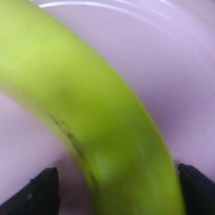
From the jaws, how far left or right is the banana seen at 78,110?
The lateral offset of the banana seen at 78,110 from the gripper fingertips is 0.014 m to the left.

